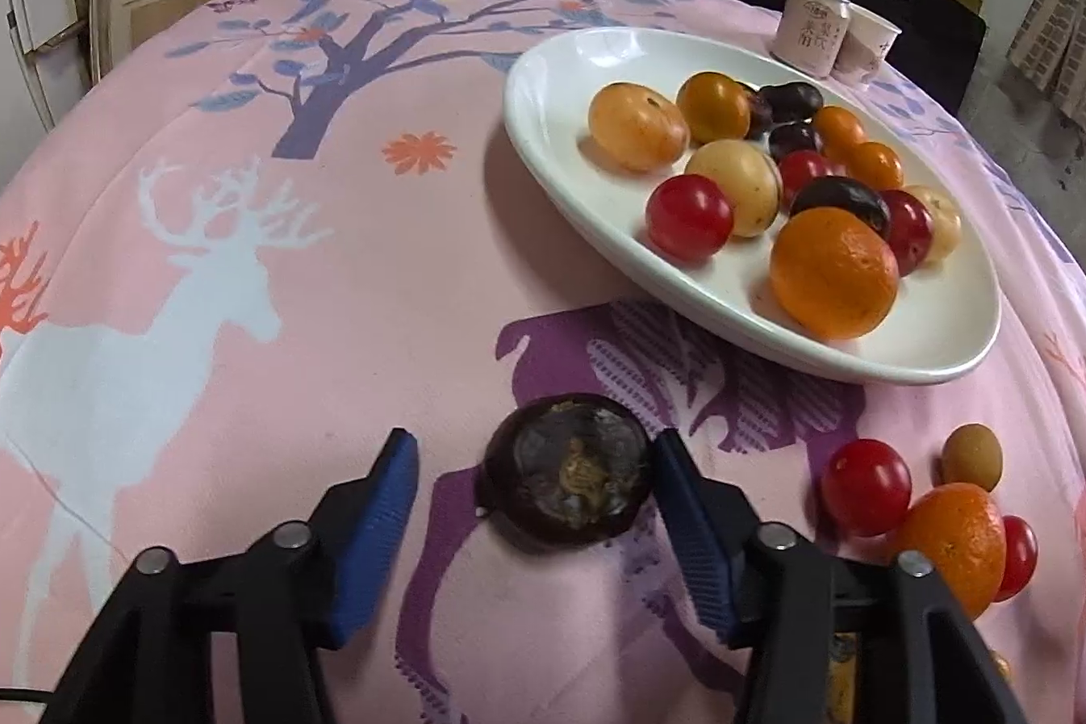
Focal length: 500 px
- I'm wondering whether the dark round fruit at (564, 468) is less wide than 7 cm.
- Yes.
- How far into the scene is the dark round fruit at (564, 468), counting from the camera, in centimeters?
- It's 10.8 cm away.
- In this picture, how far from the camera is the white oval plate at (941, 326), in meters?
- Its depth is about 0.164 m.
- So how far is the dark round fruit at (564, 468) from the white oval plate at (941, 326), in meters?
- About 0.184 m apart.
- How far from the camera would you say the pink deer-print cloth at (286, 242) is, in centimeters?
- Close to 16.8 cm.
